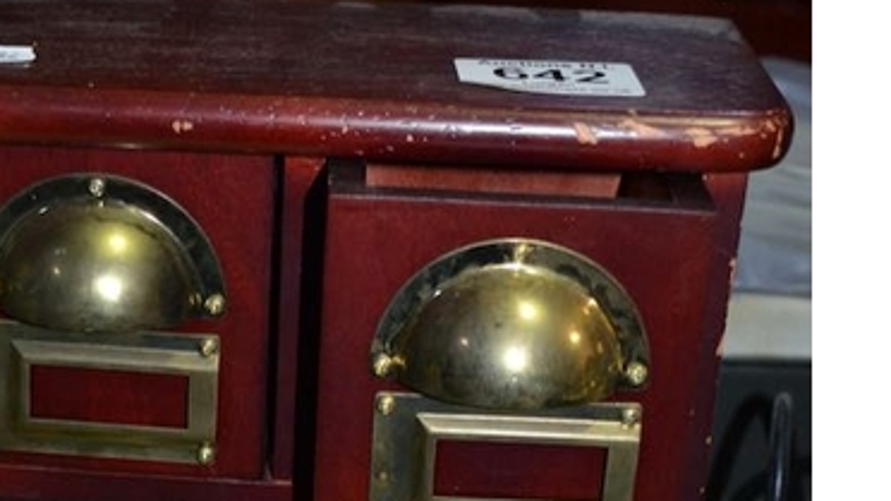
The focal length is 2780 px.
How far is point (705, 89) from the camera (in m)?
0.703
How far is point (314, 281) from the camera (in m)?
0.711
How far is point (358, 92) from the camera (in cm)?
69.0
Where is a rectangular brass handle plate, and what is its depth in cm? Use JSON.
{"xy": [494, 435], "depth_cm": 70.4}
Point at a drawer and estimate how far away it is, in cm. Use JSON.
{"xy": [511, 363], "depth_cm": 68.0}
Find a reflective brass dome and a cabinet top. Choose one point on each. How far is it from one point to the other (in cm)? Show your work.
Reflective brass dome: at (513, 329), depth ≈ 68.0 cm
Cabinet top: at (317, 82), depth ≈ 69.7 cm
Difference in the image plane ≈ 7.9 cm
Depth difference = 69.7 − 68.0 = 1.7 cm
Distance = √(difference in the image plane² + depth difference²) = √(7.9² + 1.7²) = 8.1 cm
